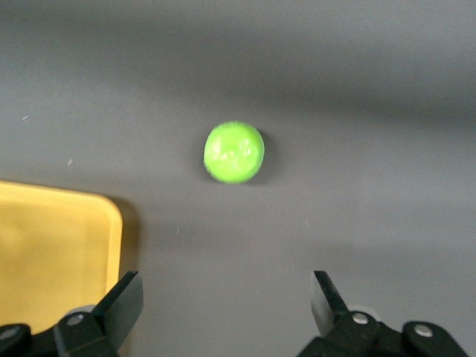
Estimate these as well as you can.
the apple located at (234, 152) grasp width: 0.067 m
the apple located at (234, 152) depth value: 0.308 m
